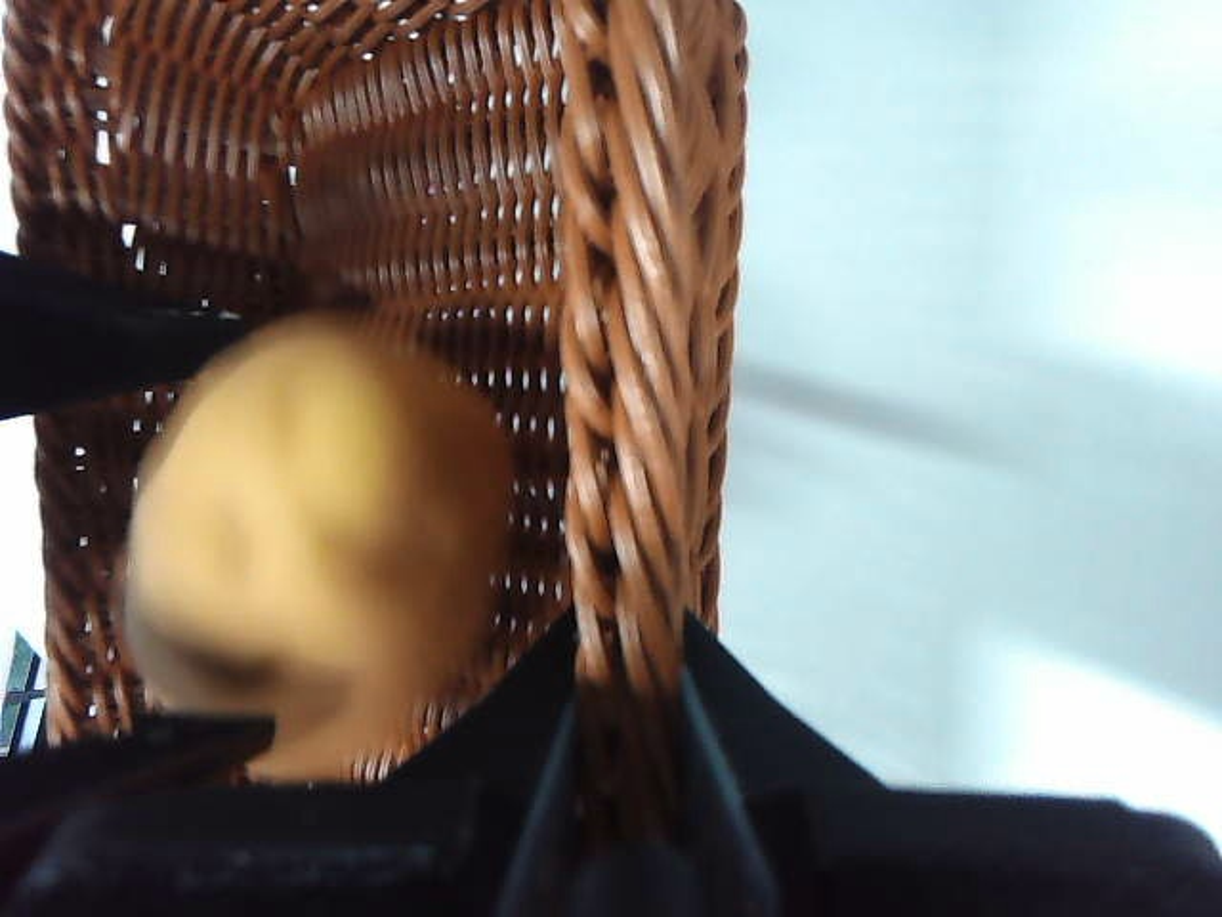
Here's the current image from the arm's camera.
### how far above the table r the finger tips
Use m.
Approximately 0.130 m

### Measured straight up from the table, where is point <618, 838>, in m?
Approximately 0.146 m

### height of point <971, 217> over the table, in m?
Approximately 0.000 m

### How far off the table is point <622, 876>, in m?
Approximately 0.155 m

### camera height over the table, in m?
Approximately 0.232 m

